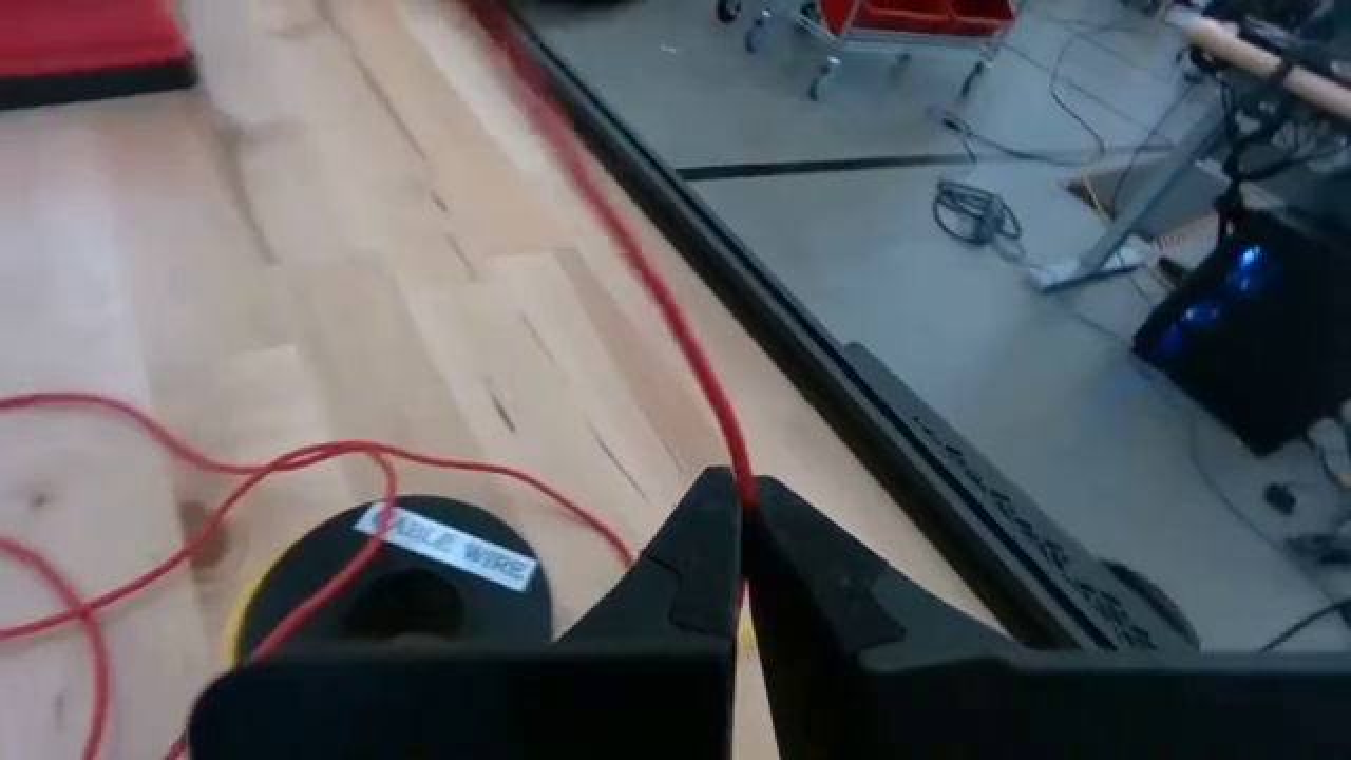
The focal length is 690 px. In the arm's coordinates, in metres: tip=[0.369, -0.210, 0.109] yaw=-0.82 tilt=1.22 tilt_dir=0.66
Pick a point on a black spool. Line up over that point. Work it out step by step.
Black spool: pixel (404, 592)
Spot straight below the gripper: (615, 758)
Offset right in the picture ≈ -0.059 m
Offset up in the picture ≈ 0.020 m
Picture right, in the arm's axes = (cos(yaw), sin(yaw)) = (cos(-0.82), sin(-0.82)) = (0.682, -0.731)
Picture up, in the arm's axes = (-sin(yaw), cos(yaw)) = (0.731, 0.682)
Move = offset right · picture right + offset up · picture up = -0.059 · (0.682, -0.731) + 0.020 · (0.731, 0.682) = (-0.026, 0.057) m
Target = tip + move = (0.369, -0.210) + (-0.026, 0.057) = (0.343, -0.153) m
Distance to move = √((-0.026)² + 0.057²) = 0.063 m
Lined up before moving (within 0.02 m)? 0.063 ≥ 0.02, so no
